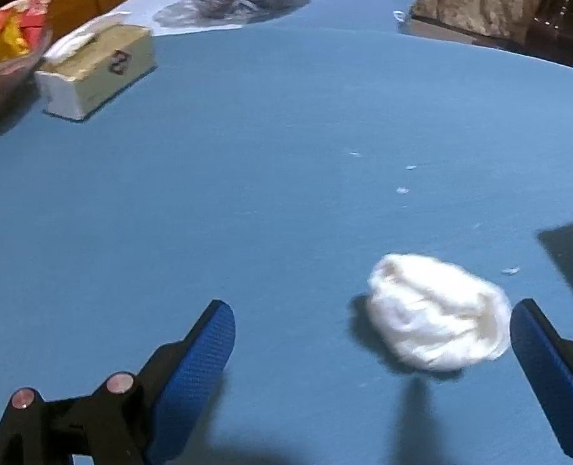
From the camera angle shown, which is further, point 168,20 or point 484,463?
point 168,20

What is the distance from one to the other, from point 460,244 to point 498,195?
0.056 meters

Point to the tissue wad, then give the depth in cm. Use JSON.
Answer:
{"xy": [436, 318], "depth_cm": 14.1}

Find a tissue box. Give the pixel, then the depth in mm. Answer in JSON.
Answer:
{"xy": [98, 75], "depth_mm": 331}

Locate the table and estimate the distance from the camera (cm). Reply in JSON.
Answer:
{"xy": [182, 202], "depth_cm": 25.4}

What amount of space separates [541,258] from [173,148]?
0.275 m

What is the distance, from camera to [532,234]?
0.206 m

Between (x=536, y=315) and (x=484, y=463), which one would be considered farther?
(x=484, y=463)

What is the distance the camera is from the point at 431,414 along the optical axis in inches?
5.87

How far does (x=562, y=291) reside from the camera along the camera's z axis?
17.6 centimetres

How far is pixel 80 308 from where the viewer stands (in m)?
0.204

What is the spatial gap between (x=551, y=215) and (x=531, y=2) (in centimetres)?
197.6

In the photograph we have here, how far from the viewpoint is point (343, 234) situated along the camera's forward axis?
223mm

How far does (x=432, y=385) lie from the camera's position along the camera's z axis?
158 millimetres

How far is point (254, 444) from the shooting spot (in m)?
0.151

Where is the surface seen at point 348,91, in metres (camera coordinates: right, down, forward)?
(0.053, -0.127, 0.328)

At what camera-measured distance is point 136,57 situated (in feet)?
1.201

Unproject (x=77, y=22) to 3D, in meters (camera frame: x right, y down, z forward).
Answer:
(-0.682, -0.602, 0.927)

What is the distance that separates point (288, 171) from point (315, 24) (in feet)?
1.024
